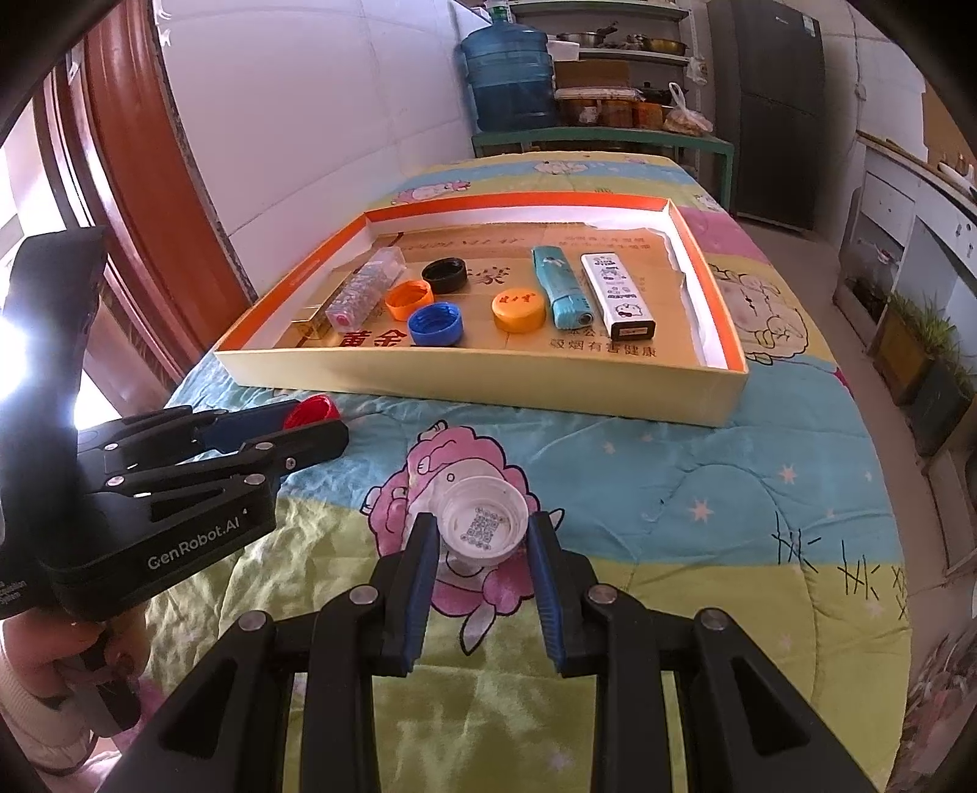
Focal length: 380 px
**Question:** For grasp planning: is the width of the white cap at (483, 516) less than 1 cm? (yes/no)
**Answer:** no

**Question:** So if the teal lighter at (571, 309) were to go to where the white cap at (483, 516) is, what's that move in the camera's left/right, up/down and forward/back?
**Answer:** left 4.7 cm, down 9.3 cm, back 6.2 cm

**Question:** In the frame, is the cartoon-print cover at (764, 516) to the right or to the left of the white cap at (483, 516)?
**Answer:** right

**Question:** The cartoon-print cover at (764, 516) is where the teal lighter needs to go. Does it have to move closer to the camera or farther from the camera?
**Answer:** closer

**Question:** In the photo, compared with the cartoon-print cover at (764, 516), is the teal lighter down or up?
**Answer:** up

